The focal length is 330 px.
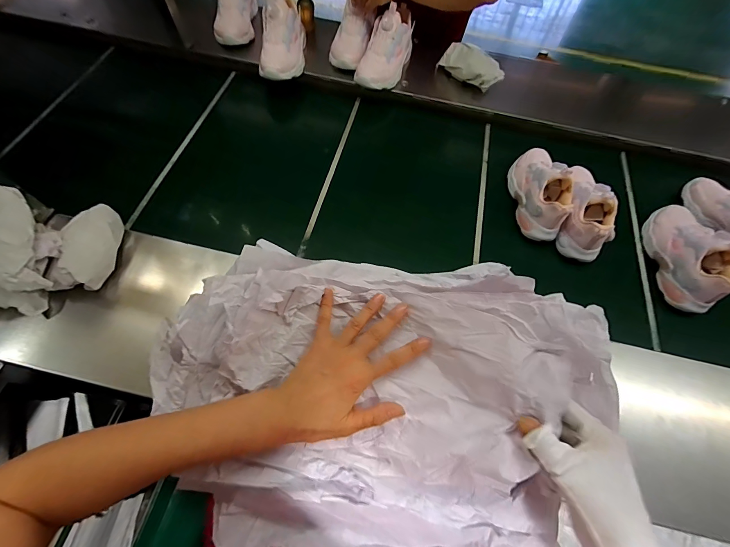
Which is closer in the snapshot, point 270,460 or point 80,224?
point 270,460

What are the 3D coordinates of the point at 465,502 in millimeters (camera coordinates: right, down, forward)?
(95, 217, 309)

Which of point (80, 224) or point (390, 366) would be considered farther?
point (80, 224)

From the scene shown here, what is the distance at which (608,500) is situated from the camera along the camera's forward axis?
0.779ft

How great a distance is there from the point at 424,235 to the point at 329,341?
383mm

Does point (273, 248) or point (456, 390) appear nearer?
point (456, 390)

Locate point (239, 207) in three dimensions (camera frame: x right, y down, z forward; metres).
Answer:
(-0.336, -0.175, 0.873)

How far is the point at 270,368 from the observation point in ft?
1.068

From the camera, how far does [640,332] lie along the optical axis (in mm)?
566

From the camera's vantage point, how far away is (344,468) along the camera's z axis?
0.320 metres

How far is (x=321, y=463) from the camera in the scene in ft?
1.049

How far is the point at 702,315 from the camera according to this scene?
0.556 m

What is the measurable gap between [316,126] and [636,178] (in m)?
0.903

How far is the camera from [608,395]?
0.965 ft

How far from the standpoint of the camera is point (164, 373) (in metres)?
0.342

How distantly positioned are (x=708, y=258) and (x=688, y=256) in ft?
0.084

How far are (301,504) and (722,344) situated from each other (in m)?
0.692

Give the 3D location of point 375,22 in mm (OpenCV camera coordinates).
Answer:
(22, -549, 714)

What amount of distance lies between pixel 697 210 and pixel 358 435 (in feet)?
2.641

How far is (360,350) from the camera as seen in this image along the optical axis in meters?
0.325

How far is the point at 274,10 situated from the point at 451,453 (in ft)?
2.848
